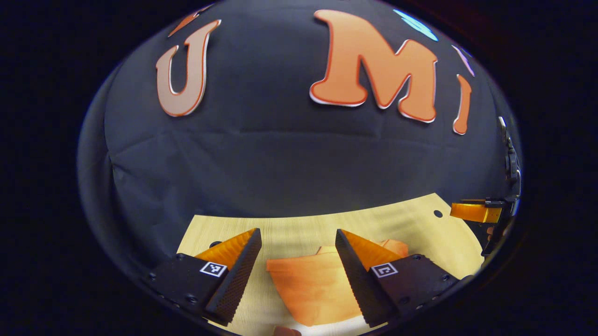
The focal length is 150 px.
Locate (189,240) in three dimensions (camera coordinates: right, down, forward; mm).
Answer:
(-413, 301, 401)

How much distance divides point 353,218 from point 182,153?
603 millimetres

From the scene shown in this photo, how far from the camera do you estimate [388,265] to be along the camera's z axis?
65 millimetres

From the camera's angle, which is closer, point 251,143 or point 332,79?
point 332,79

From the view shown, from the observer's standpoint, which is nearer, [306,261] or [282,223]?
[306,261]

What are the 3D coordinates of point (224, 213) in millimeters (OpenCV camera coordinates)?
(-261, 173, 471)

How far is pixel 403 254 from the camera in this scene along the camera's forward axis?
323 mm

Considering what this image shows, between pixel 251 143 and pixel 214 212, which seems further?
pixel 214 212

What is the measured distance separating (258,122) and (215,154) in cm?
14.9

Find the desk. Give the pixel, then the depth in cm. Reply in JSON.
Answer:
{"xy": [299, 228], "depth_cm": 47.0}

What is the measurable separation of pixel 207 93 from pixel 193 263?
34.4 cm

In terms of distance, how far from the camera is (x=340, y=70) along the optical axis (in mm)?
231

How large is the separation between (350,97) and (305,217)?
1.457 ft

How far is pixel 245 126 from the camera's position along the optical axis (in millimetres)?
305

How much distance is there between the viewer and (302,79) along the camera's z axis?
9.74 inches

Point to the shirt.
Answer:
(310,289)

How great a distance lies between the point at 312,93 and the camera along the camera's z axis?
0.269m

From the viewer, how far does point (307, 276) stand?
297mm

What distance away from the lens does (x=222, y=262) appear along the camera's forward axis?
81 mm
